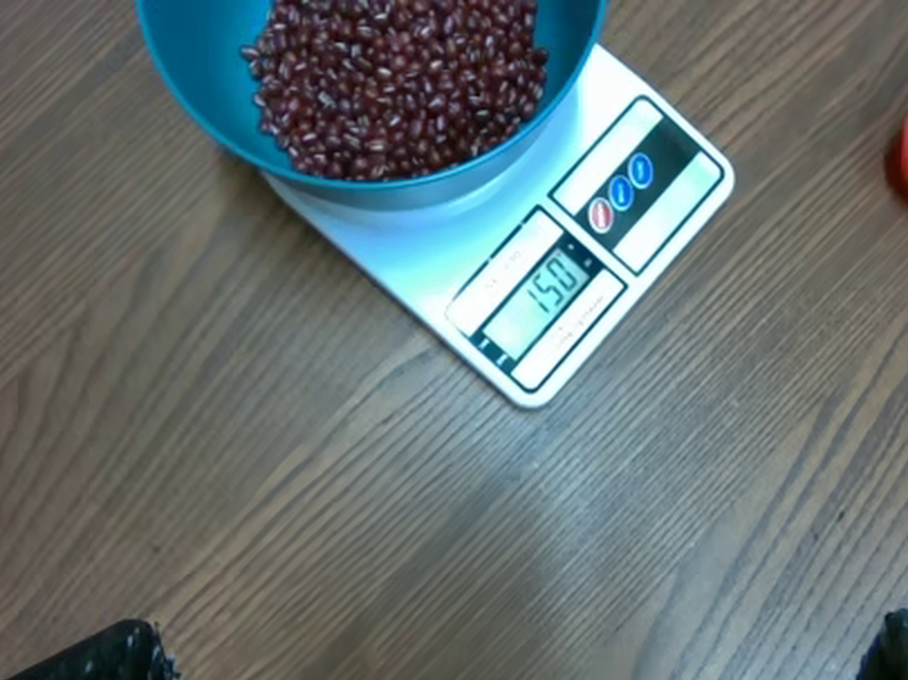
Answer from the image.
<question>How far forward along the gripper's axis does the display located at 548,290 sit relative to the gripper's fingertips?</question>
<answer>0.248 m</answer>
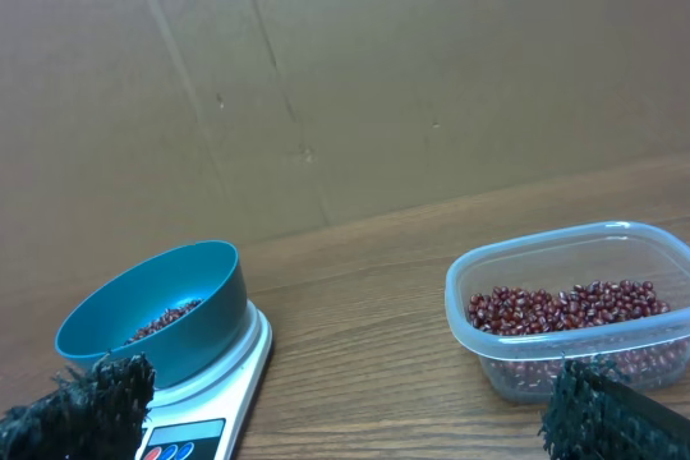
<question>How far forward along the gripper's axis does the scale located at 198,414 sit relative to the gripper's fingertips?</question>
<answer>0.171 m</answer>
